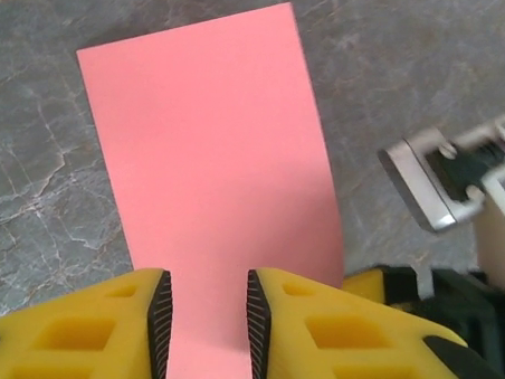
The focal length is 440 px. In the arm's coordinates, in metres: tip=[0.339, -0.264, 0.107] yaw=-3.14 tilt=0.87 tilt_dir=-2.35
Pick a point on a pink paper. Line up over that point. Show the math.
Pink paper: pixel (205, 112)
Spot straight below the gripper: (50, 241)
Gap right in the picture ≈ 0.060 m
Gap up in the picture ≈ 0.053 m
Picture right, in the arm's axes = (cos(yaw), sin(yaw)) = (cos(-3.14), sin(-3.14)) = (-1.000, -0.002)
Picture up, in the arm's axes = (-sin(yaw), cos(yaw)) = (0.002, -1.000)
Move = gap right × picture right + gap up × picture up = 0.060 × (-1.000, -0.002) + 0.053 × (0.002, -1.000) = (-0.060, -0.053) m
Goal = tip + move = (0.339, -0.264) + (-0.060, -0.053) = (0.279, -0.317) m
Length of the move = √((-0.060)² + (-0.053)²) = 0.080 m
Already lined up (within 0.02 m)? 0.080 ≥ 0.02, so no
